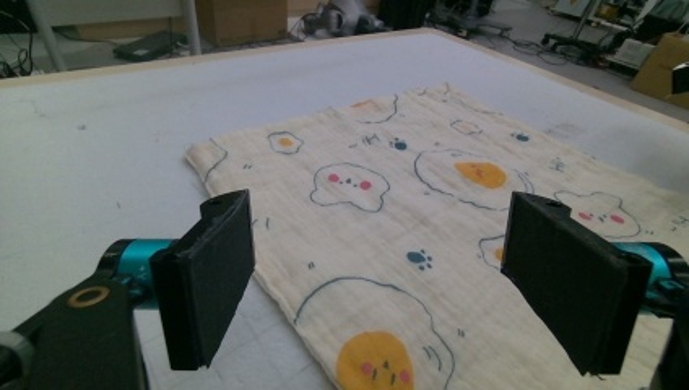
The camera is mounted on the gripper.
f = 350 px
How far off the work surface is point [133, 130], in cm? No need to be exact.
0

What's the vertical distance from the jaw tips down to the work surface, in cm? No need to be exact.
7

